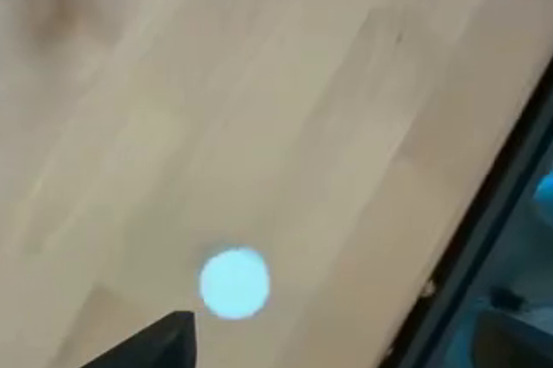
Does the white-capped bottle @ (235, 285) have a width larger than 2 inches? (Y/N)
N
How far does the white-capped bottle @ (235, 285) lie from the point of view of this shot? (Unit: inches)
approx. 8.3 inches
